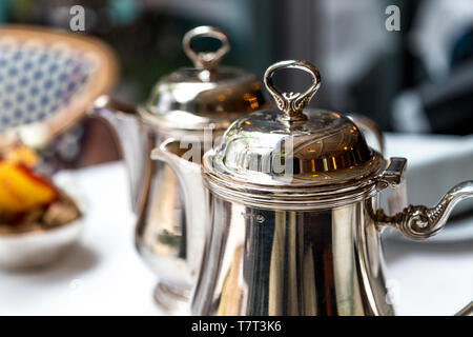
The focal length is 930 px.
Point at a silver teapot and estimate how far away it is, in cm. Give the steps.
Position in the image: (299, 213)
Opposite edges: (153, 156), (440, 229)
Span in pixels = sqrt((440 - 153)^2 + (229 - 156)^2) = 296 px
Real span: about 15.6 cm
Depth = focal length * real span / span in pixels = 930 * 15.6 / 296 = 49.0 cm
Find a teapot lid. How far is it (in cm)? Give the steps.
Position in the image: (293, 145)
Opposite edges: (205, 156), (379, 154)
Span in pixels = sqrt((379 - 205)^2 + (156 - 154)^2) = 174 px
Real span: about 9.2 cm
Depth = focal length * real span / span in pixels = 930 * 9.2 / 174 = 49.2 cm
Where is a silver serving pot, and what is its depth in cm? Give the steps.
Position in the image: (190, 125)
Opposite edges: (159, 302), (203, 26)
Span in pixels = sqrt((203 - 159)^2 + (302 - 26)^2) = 279 px
Real span: about 18.6 cm
Depth = focal length * real span / span in pixels = 930 * 18.6 / 279 = 62.0 cm
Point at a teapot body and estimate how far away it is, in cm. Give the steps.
Position in the image: (292, 261)
Opposite edges: (202, 263), (381, 261)
Span in pixels = sqrt((381 - 202)^2 + (263 - 261)^2) = 179 px
Real span: about 9.4 cm
Depth = focal length * real span / span in pixels = 930 * 9.4 / 179 = 48.8 cm
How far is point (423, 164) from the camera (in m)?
0.728
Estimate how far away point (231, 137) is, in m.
0.508
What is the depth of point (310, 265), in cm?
48.6
